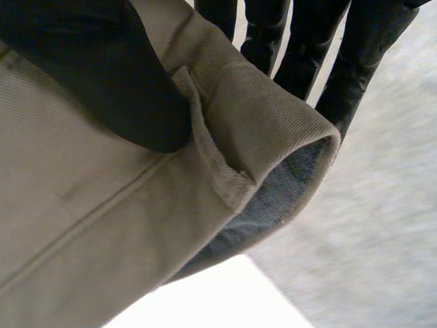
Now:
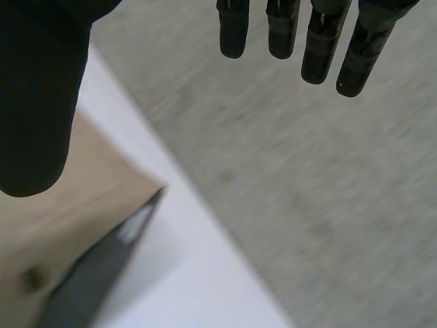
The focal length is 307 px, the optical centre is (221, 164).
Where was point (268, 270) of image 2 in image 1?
[288, 288]
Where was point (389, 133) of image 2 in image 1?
[364, 170]
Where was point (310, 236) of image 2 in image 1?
[317, 257]
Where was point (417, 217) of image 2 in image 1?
[398, 232]
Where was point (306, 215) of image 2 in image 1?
[312, 241]
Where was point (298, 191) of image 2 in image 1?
[302, 223]
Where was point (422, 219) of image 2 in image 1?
[402, 234]
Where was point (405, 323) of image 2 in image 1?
[405, 320]
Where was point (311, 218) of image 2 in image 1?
[316, 243]
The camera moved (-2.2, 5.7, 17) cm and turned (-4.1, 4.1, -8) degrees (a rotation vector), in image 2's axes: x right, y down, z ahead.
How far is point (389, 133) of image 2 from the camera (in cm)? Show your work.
Match in image 1: (364, 170)
Lens distortion: small
Without the rotation = (364, 170) rotated by (4.1, -4.1, 8) degrees = (337, 166)
Parallax in x = 337 - 389 = -52 px
Pixels from centre = 337 - 221 = 116 px
Depth = (focal length * move right - pixels from centre * move ahead) / parallax = (307 * (-2.2) - 116 * 17) / (-52) = (-675.4 - 1972) / (-52) = -2647.4 / (-52) = 50.9 cm
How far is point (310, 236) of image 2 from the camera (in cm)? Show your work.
Match in image 1: (317, 257)
Lens distortion: small
Without the rotation = (317, 257) rotated by (4.1, -4.1, 8) degrees = (280, 243)
Parallax in x = 280 - 310 = -30 px
Pixels from centre = 280 - 221 = 59 px
Depth = (focal length * move right - pixels from centre * move ahead) / parallax = (307 * (-2.2) - 59 * 17) / (-30) = (-675.4 - 1003) / (-30) = -1678.4 / (-30) = 55.9 cm
